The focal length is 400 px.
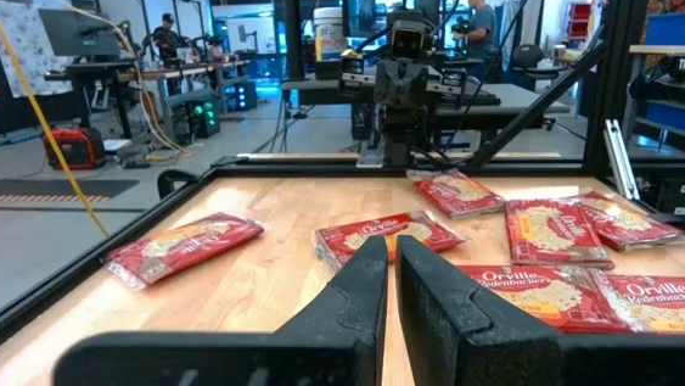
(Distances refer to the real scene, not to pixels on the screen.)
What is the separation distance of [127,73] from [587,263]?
425.8 centimetres

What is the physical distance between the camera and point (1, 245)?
2413 millimetres

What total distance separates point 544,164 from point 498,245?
33.1cm

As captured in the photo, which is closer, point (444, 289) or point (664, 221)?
point (444, 289)

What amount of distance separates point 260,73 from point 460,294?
5.763 m

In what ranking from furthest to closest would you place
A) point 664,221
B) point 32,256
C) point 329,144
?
point 329,144, point 32,256, point 664,221

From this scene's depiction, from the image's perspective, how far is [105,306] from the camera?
405 mm

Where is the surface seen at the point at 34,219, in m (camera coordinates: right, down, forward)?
(-2.103, 0.183, 2.749)

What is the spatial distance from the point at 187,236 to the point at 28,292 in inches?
6.51

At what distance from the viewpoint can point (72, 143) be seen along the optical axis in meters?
3.640

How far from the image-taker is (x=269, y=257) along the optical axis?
48.4 centimetres

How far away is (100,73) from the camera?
3.698 metres

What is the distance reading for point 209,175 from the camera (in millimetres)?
758

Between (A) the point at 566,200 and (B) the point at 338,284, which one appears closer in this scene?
(B) the point at 338,284

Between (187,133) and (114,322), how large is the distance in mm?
4658

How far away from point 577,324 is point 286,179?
0.551m

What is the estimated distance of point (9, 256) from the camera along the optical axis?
2272mm

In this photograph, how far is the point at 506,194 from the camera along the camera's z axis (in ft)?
2.092

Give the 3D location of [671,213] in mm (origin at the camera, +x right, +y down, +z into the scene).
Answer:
(608, 39, 699)

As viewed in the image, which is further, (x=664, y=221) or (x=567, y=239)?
(x=664, y=221)

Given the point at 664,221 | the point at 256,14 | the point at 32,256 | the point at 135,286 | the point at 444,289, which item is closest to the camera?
the point at 444,289

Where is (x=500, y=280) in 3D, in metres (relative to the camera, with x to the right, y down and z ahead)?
(0.154, 0.085, 0.377)

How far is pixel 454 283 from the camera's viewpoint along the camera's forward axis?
76 mm
